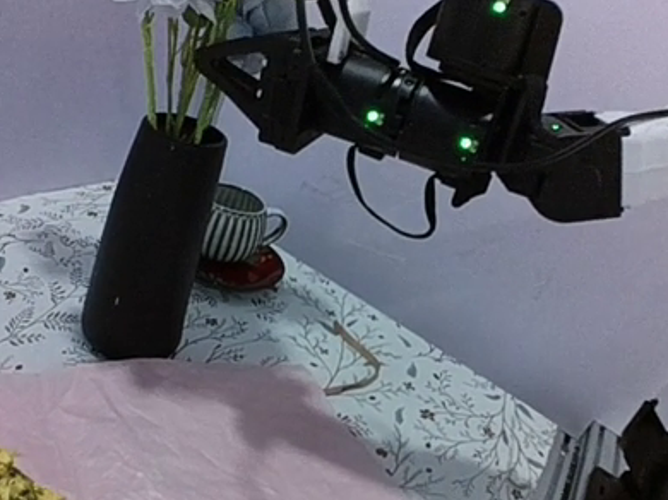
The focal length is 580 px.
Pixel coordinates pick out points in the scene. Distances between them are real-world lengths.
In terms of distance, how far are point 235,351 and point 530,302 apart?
38.8 cm

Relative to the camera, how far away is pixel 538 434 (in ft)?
2.088

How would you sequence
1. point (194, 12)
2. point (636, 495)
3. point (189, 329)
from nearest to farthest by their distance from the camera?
point (194, 12)
point (636, 495)
point (189, 329)

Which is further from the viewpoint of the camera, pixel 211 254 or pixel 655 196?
pixel 211 254

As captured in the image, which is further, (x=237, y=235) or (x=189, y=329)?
(x=237, y=235)

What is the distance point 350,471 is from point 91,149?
1.833 ft

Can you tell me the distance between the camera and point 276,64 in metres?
0.346

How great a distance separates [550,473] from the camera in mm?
574

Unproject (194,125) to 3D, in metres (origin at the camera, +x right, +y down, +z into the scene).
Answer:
(-0.110, -0.099, 0.446)

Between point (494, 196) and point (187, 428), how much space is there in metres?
0.480

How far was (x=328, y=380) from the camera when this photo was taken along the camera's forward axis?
0.584m

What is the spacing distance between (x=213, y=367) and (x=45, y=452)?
7.56 inches

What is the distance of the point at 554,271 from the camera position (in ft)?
2.318

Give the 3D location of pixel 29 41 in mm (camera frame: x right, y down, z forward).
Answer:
(-346, -245, 582)

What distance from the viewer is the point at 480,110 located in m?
0.330

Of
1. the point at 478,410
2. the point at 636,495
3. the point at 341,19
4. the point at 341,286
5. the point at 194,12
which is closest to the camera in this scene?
the point at 341,19

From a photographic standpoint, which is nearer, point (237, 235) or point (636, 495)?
point (636, 495)

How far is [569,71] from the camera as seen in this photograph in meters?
0.645

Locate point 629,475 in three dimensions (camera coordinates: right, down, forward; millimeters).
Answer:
(289, 214, 488)

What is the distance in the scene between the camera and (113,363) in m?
0.472

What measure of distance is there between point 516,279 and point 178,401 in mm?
462

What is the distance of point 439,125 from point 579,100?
0.407 m

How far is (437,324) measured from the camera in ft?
2.616
